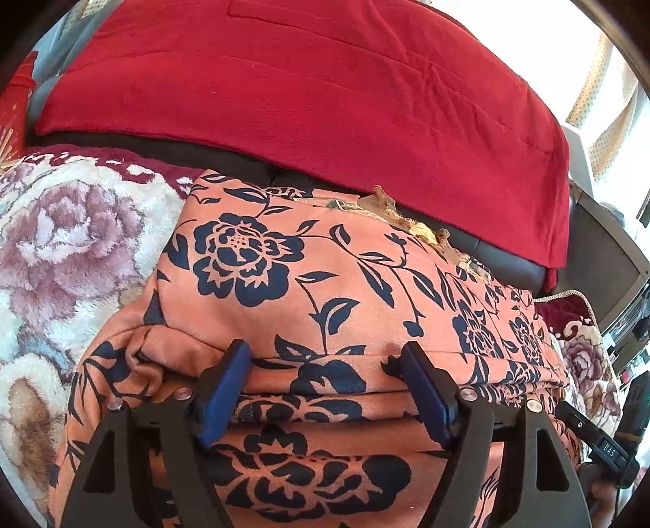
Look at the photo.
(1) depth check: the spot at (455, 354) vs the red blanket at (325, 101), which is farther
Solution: The red blanket at (325, 101).
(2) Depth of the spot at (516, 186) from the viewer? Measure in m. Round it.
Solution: 0.33 m.
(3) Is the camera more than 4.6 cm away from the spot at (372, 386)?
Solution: Yes.
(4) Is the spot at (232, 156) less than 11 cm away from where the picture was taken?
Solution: No.
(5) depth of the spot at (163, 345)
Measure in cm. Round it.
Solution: 9 cm.
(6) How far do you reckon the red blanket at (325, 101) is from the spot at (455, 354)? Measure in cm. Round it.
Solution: 30 cm.
